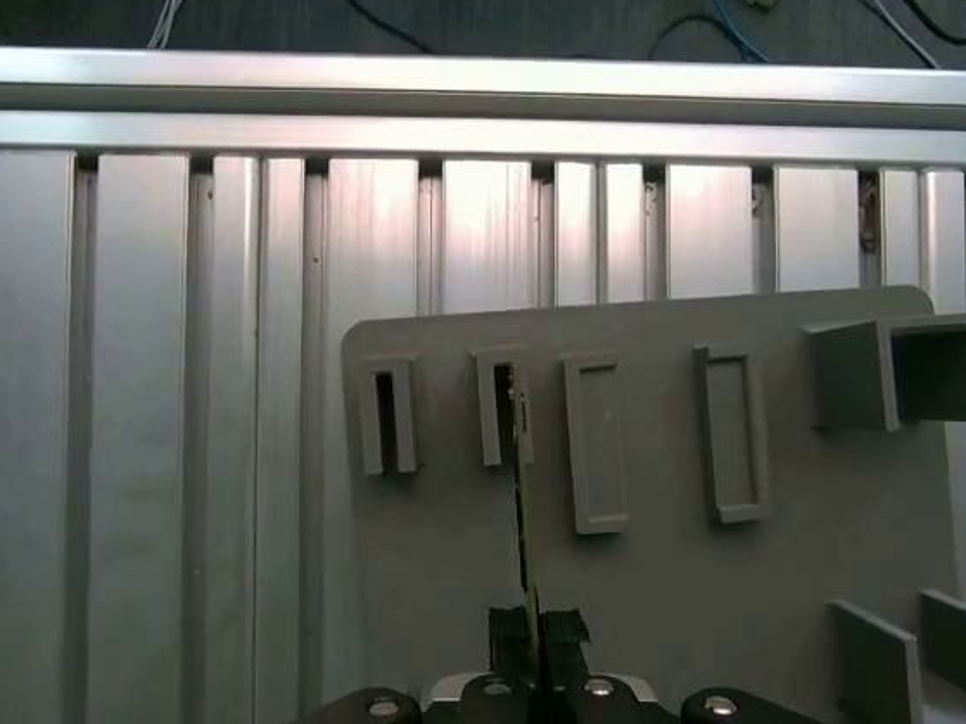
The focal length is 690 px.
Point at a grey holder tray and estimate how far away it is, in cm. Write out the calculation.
Location: (737, 453)
Edge pixels: (359, 554), (950, 516)
Apparent span = √((950 - 359)² + (554 - 516)²) = 592 px
Physical span ≈ 20.5 cm
Distance from the camera = focal length × physical span / apparent span = 690 × 20.5 / 592 = 23.9 cm
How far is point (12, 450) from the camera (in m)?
0.233
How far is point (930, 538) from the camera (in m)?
0.236
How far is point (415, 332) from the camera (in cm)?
23.0
